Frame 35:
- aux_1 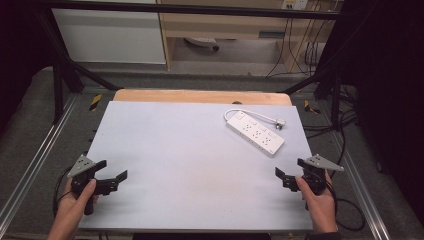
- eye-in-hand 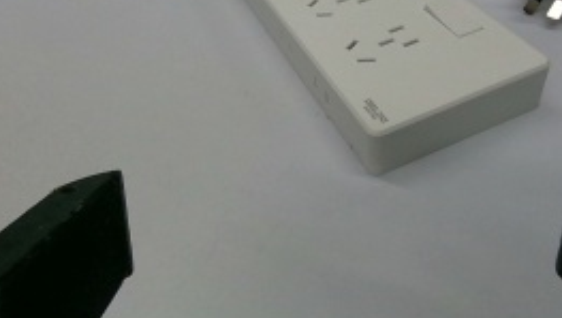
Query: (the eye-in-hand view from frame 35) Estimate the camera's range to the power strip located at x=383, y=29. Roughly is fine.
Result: 218 millimetres
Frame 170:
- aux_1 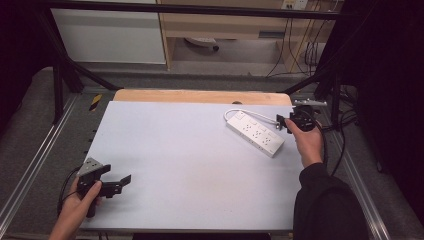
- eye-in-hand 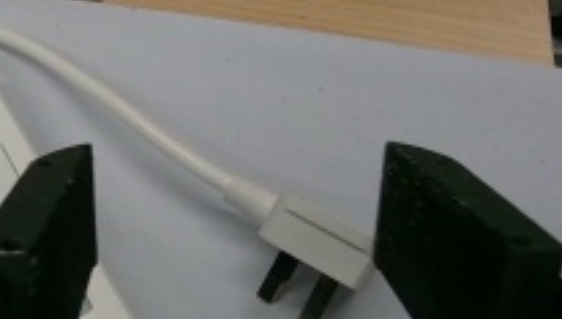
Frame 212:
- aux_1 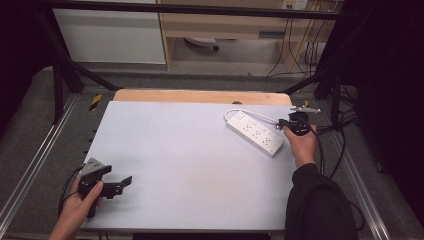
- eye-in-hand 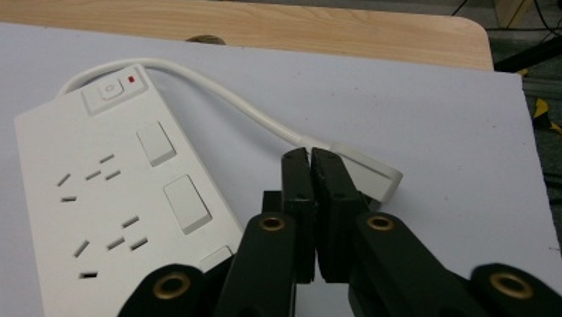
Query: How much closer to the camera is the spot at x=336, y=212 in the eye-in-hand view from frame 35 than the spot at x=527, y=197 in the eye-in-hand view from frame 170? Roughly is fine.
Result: 47 millimetres
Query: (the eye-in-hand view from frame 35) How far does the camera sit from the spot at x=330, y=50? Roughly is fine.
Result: 214 millimetres
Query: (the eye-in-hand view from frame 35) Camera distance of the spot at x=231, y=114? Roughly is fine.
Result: 233 millimetres
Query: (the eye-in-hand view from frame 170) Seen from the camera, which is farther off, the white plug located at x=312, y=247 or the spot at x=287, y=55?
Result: The spot at x=287, y=55
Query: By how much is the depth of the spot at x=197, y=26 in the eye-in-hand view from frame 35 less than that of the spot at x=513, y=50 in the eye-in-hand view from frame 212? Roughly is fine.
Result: 834 millimetres
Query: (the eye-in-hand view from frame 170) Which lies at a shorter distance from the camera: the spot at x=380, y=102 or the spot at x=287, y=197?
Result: The spot at x=287, y=197
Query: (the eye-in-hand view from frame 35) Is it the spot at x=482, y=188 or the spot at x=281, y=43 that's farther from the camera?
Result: The spot at x=281, y=43
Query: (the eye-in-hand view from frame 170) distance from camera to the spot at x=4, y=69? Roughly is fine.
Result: 251 millimetres
